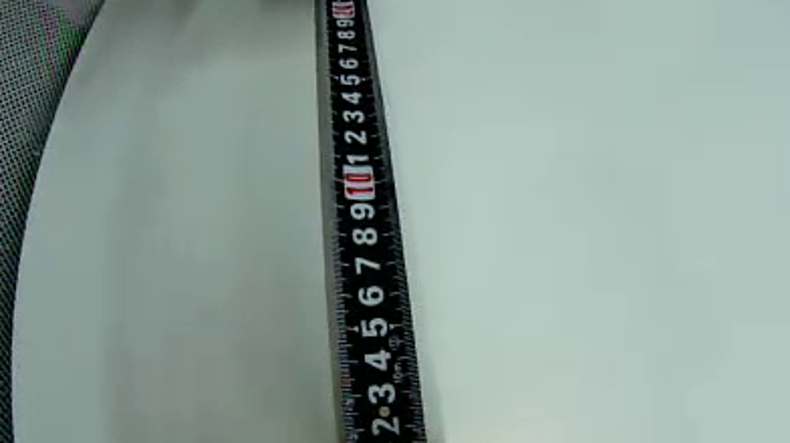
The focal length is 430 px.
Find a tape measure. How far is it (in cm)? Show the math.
Location: (373, 335)
Edges: (328, 241), (400, 233)
Span in pixels = √((400 − 328)² + (241 − 233)²) = 72 px
True span ≈ 2.2 cm
Distance from the camera = focal length × true span / span in pixels = 430 × 2.2 / 72 = 13.1 cm
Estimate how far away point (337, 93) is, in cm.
14.8
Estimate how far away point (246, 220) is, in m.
0.15
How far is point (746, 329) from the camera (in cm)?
12.9
